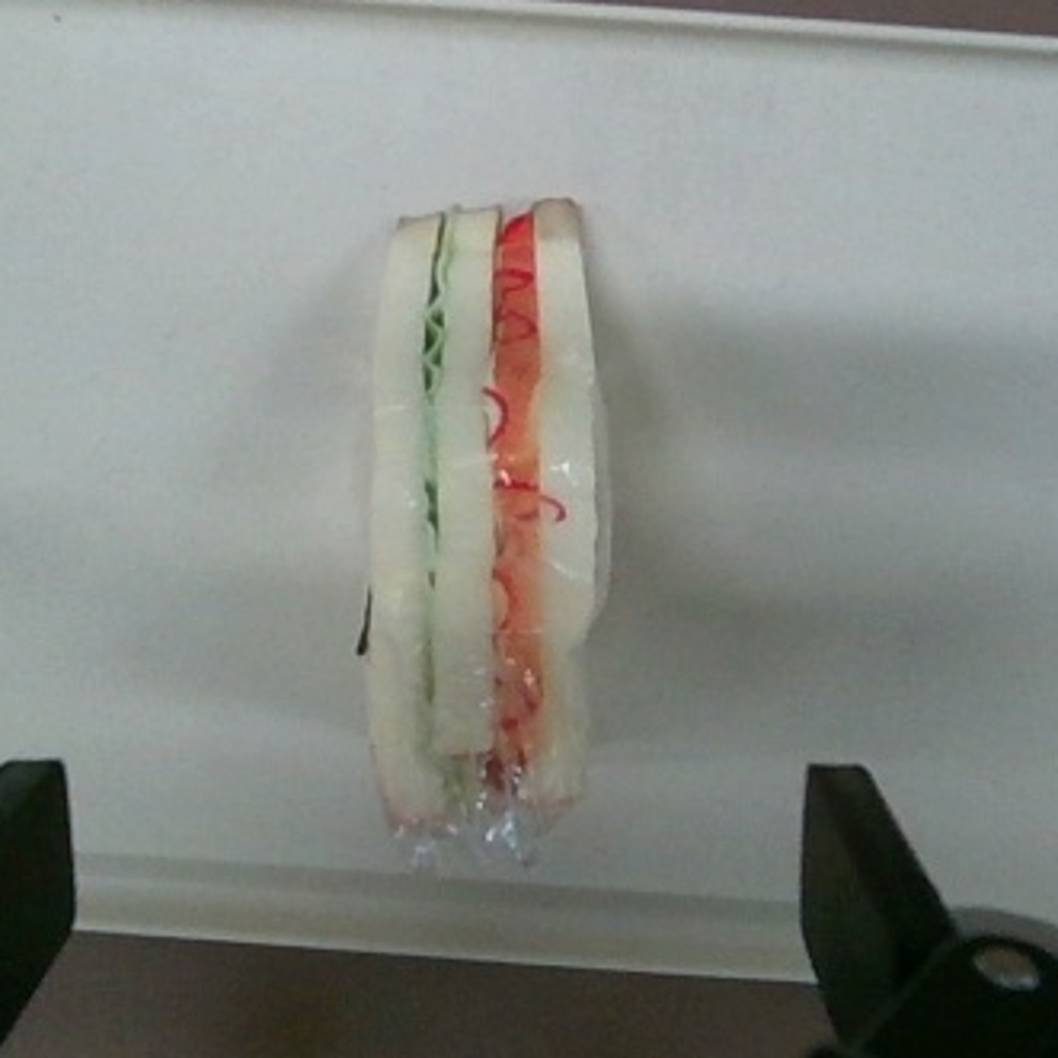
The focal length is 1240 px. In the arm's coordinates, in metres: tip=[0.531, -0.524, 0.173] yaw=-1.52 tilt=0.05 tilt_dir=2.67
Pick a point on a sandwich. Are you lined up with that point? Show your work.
Sandwich: pixel (484, 538)
Going straight down, the gripper lands at: (490, 534)
Offset right in the picture ~ -0.001 m
Offset up in the picture ~ -0.001 m
Picture right, in the arm's axes = (cos(yaw), sin(yaw)) = (cos(-1.52), sin(-1.52)) = (0.051, -0.999)
Picture up, in the arm's axes = (-sin(yaw), cos(yaw)) = (0.999, 0.051)
Move = offset right * picture right + offset up * picture up = -0.001 * (0.051, -0.999) + (-0.001) * (0.999, 0.051) = (-0.001, 0.001) m
New position = tip + move = (0.531, -0.524) + (-0.001, 0.001) = (0.530, -0.523) m
Distance to move = sqrt((-0.001)**2 + 0.001**2) = 0.001 m
Lined up (within 0.02 m)? 0.001 < 0.02, so yes
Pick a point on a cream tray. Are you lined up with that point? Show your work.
Cream tray: pixel (87, 334)
Going straight down, the gripper lands at: (490, 534)
Offset right in the picture ~ -0.109 m
Offset up in the picture ~ 0.031 m
Picture right, in the arm's axes = (cos(yaw), sin(yaw)) = (cos(-1.52), sin(-1.52)) = (0.051, -0.999)
Picture up, in the arm's axes = (-sin(yaw), cos(yaw)) = (0.999, 0.051)
Move = offset right * picture right + offset up * picture up = -0.109 * (0.051, -0.999) + 0.031 * (0.999, 0.051) = (0.025, 0.110) m
New position = tip + move = (0.531, -0.524) + (0.025, 0.110) = (0.556, -0.414) m
Distance to move = sqrt(0.025**2 + 0.110**2) = 0.113 m
Lined up (within 0.02 m)? 0.113 >= 0.02, so no
